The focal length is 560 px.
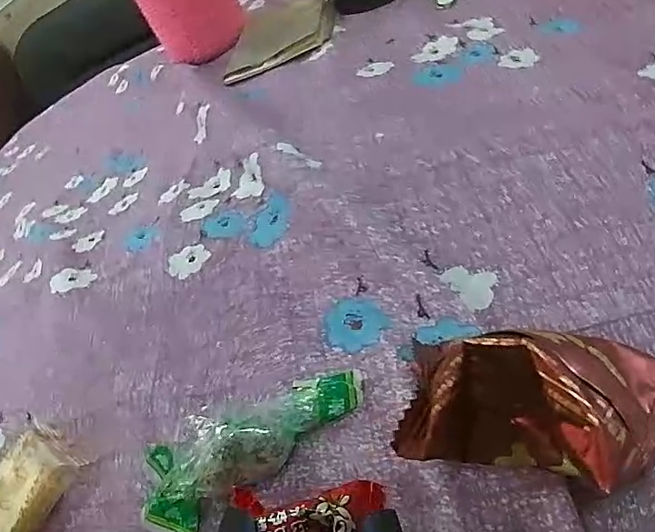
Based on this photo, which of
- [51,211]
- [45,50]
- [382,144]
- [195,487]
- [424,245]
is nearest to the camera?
[195,487]

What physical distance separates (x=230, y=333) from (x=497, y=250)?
94 millimetres

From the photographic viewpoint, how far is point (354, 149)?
0.810ft

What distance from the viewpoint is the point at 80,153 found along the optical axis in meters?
0.439

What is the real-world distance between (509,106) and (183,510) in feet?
0.664

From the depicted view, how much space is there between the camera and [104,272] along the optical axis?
0.854ft

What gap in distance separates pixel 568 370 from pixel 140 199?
0.262m

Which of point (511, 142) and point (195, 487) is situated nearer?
point (195, 487)

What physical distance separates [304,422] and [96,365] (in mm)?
108

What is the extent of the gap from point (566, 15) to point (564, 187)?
163mm

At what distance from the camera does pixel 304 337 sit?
0.575ft

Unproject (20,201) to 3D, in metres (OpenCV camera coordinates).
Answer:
(-0.265, -0.068, 0.436)

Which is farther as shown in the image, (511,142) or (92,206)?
(92,206)

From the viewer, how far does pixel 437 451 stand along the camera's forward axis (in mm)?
110

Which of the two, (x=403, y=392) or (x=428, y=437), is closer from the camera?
(x=428, y=437)

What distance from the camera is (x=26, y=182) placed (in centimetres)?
46.5

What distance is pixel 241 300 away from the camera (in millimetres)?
200

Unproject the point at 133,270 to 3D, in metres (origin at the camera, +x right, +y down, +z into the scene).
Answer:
(-0.089, 0.000, 0.248)

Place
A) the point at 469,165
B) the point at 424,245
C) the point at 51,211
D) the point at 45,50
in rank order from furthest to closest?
the point at 45,50
the point at 51,211
the point at 469,165
the point at 424,245

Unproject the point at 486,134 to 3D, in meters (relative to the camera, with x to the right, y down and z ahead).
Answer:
(0.064, -0.056, 0.219)

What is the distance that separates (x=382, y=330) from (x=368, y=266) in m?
0.027

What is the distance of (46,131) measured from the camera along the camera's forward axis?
56.5 cm

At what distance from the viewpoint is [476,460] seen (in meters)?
0.121
